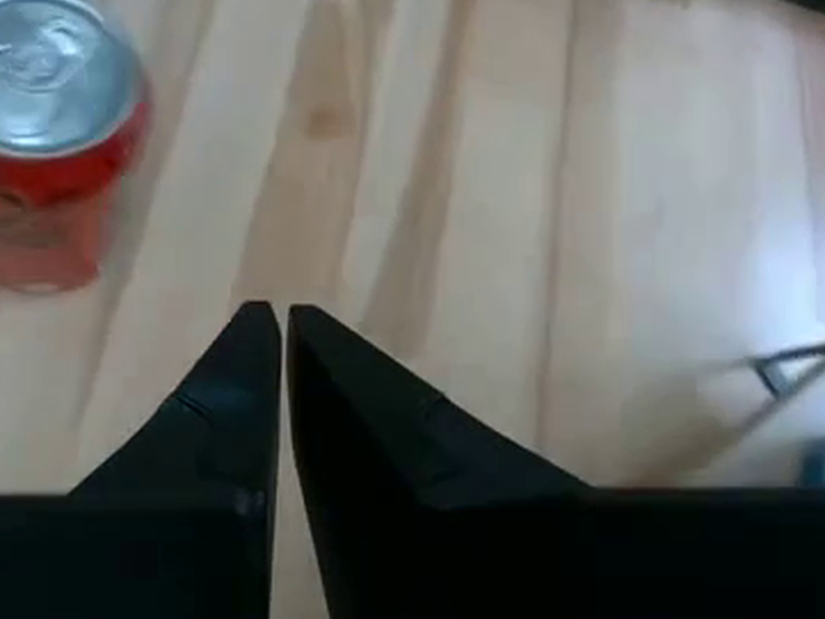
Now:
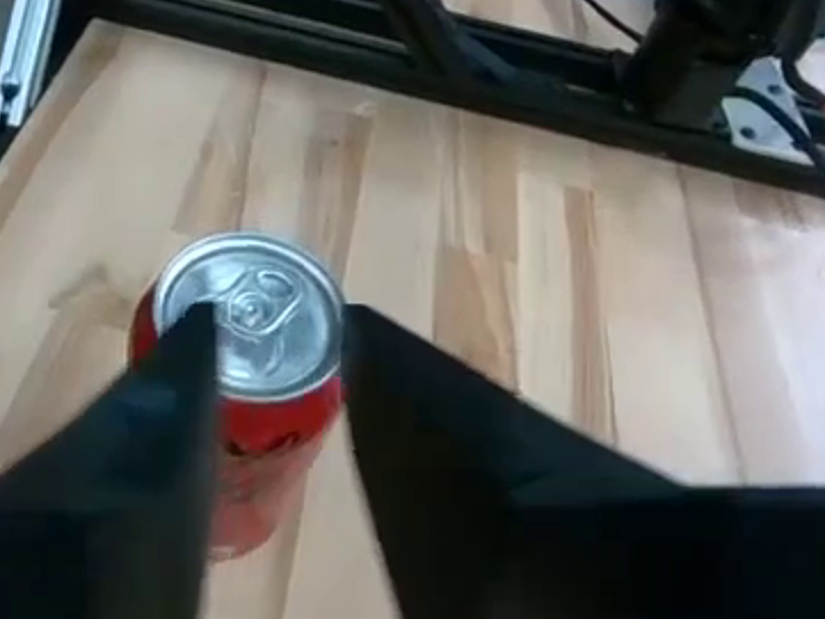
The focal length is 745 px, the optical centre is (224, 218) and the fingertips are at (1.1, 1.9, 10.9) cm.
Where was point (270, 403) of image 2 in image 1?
[46, 158]
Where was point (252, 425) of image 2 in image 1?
[31, 178]
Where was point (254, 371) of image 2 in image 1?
[33, 126]
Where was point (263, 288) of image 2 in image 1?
[50, 42]
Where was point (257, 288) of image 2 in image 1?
[42, 42]
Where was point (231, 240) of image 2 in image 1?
out of view
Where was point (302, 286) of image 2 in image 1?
[94, 39]
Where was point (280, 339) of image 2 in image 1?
[62, 92]
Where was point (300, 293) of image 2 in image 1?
[90, 45]
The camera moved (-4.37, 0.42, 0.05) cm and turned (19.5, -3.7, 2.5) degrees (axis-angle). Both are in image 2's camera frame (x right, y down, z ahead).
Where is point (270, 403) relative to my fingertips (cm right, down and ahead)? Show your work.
Same point in image 1: (46, 158)
Lens distortion: small
With the camera's turn undone = (46, 158) rotated by (-19.5, 3.7, -2.5) degrees = (95, 422)
Disparity in x = 95 - 270 = -175 px
Pixels from centre = 95 - 224 = -129 px
Depth = (focal length * move right - pixels from centre * move ahead) / disparity = (745 * (-4.37) - (-129) * 0.05) / (-175) = (-3255.65 - (-6.45)) / (-175) = -3249.2 / (-175) = 18.6 cm
Right of the camera = (x - centre x) * depth / focal length = (270 - 224) * 18.6 / 745 = 1.1 cm
Down from the camera = (y - centre y) * depth / focal length = (403 - 218) * 18.6 / 745 = 4.6 cm
From the fingertips = (right, down, depth) - fingertips = (1.1, 4.6, 18.6) - (1.1, 1.9, 10.9) = (0.0, 2.7, 7.7) cm
Is that point where the fingertips would close? no
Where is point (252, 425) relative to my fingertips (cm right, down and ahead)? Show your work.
Same point in image 1: (31, 178)
Lens distortion: small
With the camera's turn undone = (31, 178) rotated by (-19.5, 3.7, -2.5) degrees = (79, 444)
Disparity in x = 79 - 252 = -173 px
Pixels from centre = 79 - 224 = -145 px
Depth = (focal length * move right - pixels from centre * move ahead) / disparity = (745 * (-4.37) - (-145) * 0.05) / (-173) = (-3255.65 - (-7.25)) / (-173) = -3248.4 / (-173) = 18.8 cm
Right of the camera = (x - centre x) * depth / focal length = (252 - 224) * 18.8 / 745 = 0.7 cm
Down from the camera = (y - centre y) * depth / focal length = (425 - 218) * 18.8 / 745 = 5.2 cm
From the fingertips = (right, down, depth) - fingertips = (0.7, 5.2, 18.8) - (1.1, 1.9, 10.9) = (-0.4, 3.3, 7.9) cm
Is that point where the fingertips would close? no
